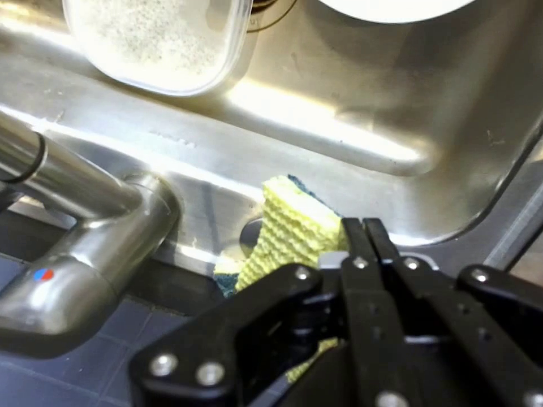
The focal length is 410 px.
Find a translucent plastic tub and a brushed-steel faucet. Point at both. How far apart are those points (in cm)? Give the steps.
Translucent plastic tub: at (158, 46), depth ~ 34.6 cm
Brushed-steel faucet: at (90, 271), depth ~ 23.8 cm
Gap across the image ~ 17.0 cm
Depth gap = 34.6 - 23.8 = 10.8 cm
Total distance = sqrt(gap across the image**2 + depth gap**2) = sqrt(17.0**2 + 10.8**2) = 20.1 cm
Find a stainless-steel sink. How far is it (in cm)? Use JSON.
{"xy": [389, 101], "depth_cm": 38.0}
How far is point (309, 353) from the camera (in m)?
0.123
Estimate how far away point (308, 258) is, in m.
0.173
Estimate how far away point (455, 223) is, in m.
0.302
